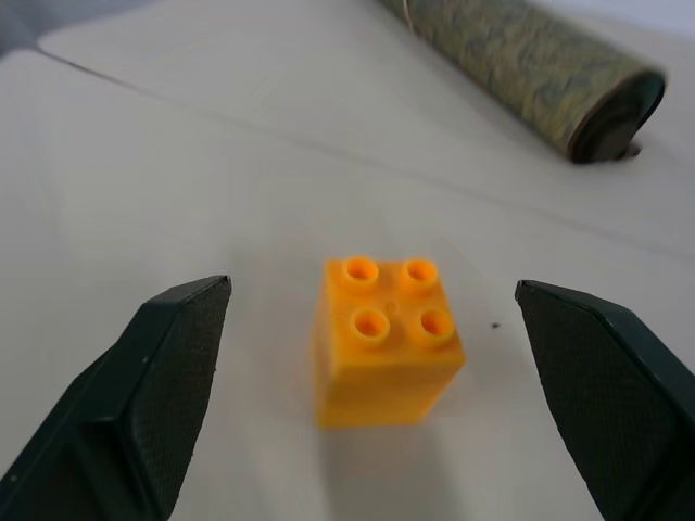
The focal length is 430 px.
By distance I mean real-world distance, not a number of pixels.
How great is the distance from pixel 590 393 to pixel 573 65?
21.2 centimetres

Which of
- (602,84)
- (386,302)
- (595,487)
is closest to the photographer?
(595,487)

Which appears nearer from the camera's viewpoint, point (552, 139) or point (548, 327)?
point (548, 327)

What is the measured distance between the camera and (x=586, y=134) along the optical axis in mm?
221

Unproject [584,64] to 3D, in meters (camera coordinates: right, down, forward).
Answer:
(0.124, -0.104, 0.222)

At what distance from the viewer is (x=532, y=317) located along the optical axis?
0.318 ft

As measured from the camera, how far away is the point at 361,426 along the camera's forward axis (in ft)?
0.411

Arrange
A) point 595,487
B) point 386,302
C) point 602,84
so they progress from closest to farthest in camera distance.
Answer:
point 595,487 → point 386,302 → point 602,84

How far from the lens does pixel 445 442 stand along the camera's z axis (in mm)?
124

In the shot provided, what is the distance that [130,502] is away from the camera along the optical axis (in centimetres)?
6.1

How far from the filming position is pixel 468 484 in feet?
0.381

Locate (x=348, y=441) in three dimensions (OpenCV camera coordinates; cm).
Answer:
(0.0, 5.2, 12.3)

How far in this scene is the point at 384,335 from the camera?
0.102 m

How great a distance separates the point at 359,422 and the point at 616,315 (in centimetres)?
7.6

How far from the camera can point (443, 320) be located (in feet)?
0.357

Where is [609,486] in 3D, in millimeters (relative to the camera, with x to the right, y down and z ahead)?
(42, 36, 68)

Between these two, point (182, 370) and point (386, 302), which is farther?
point (386, 302)

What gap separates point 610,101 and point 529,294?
17.1 centimetres

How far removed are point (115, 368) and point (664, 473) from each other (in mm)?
79

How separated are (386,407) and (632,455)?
6.4 cm

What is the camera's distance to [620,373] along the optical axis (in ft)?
0.218

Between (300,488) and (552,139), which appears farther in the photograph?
(552,139)
